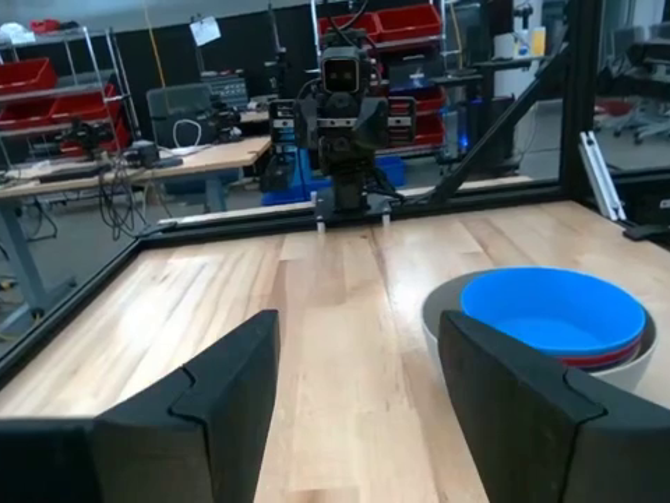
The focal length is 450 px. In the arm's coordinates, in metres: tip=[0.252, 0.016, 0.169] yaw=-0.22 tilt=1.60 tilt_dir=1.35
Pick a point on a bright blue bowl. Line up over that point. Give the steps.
Bright blue bowl: at (552, 315)
Spot straight below the gripper: below the image
Offset right in the image ≈ 0.161 m
Offset up in the image ≈ 0.235 m
Image right, in the arm's axes = (cos(yaw), sin(yaw)) = (cos(-0.22), sin(-0.22)) = (0.976, -0.218)
Image up, in the arm's axes = (-sin(yaw), cos(yaw)) = (0.218, 0.976)
Move = offset right × image right + offset up × image up = 0.161 × (0.976, -0.218) + 0.235 × (0.218, 0.976) = (0.208, 0.194) m
Target = tip + move = (0.252, 0.016) + (0.208, 0.194) = (0.460, 0.210) m
Distance to move = √(0.208² + 0.194²) = 0.284 m
Lined up to begin with (within 0.02 m)? 0.284 ≥ 0.02, so no
